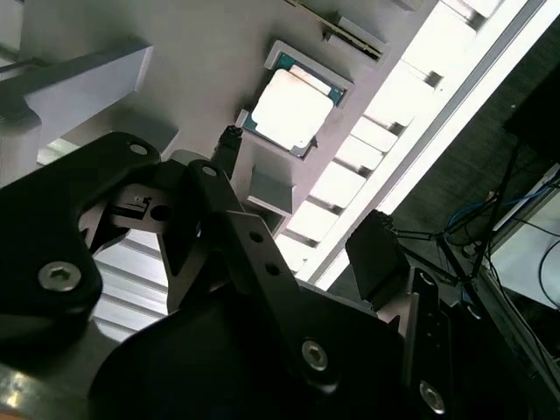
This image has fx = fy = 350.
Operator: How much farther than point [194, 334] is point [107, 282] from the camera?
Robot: 27.6 cm
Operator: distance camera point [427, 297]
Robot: 10.4 cm
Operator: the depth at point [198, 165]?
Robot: 10.9 cm
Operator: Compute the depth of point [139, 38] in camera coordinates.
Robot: 21.7 cm
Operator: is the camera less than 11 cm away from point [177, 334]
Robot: yes
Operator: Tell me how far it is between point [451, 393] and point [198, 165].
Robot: 8.8 cm
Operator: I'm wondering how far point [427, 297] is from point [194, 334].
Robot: 7.2 cm
